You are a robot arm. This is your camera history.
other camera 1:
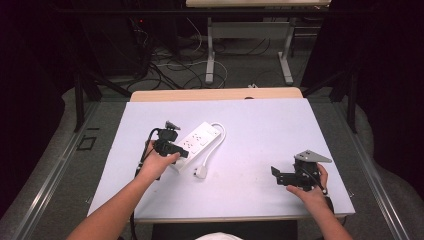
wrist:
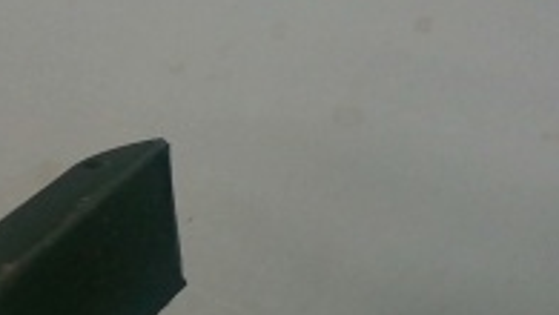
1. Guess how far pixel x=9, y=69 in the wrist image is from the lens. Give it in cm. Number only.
23
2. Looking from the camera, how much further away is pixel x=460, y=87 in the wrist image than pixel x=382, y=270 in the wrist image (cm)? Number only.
3
